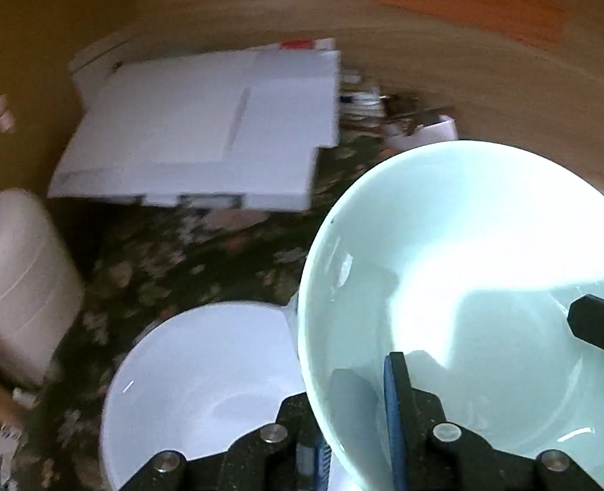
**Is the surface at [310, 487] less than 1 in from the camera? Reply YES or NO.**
NO.

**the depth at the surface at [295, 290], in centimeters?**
I'd say 28.3 cm.

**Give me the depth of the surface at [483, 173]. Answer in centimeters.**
12.7 cm.

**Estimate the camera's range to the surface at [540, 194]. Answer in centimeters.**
12.3 cm, roughly.

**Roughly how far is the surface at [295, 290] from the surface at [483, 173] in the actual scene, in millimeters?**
Best guess: 186 mm.

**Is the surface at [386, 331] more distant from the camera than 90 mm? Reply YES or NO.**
YES.

